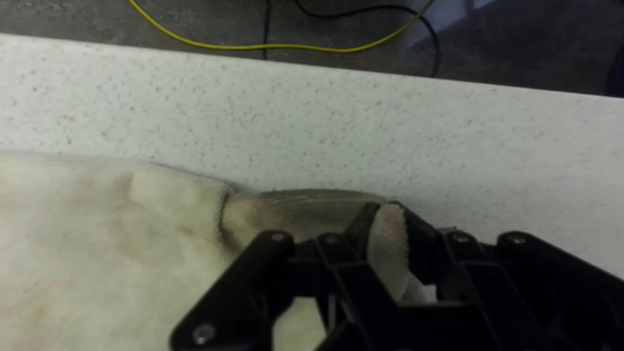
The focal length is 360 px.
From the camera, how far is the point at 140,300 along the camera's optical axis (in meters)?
0.205

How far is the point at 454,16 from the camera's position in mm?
1135

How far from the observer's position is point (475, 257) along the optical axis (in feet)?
0.370

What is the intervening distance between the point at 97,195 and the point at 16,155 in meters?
0.043

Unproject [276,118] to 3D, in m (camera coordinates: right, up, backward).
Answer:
(-0.022, 0.034, -0.208)

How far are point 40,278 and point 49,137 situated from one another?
77mm

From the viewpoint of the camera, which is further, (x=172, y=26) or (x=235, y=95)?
(x=172, y=26)

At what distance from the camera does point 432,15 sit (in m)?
1.120

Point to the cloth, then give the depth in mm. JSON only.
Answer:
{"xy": [98, 233], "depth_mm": 197}

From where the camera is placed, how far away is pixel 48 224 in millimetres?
191

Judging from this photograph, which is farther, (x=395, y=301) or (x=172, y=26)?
(x=172, y=26)

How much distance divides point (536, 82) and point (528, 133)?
47.53 inches

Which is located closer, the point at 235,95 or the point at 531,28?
the point at 235,95

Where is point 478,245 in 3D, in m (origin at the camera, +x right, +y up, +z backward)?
(0.055, -0.023, -0.118)

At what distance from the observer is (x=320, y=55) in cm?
107.6

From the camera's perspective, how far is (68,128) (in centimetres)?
18.7

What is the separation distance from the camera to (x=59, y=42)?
17.9 centimetres

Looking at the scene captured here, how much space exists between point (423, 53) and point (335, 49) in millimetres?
289
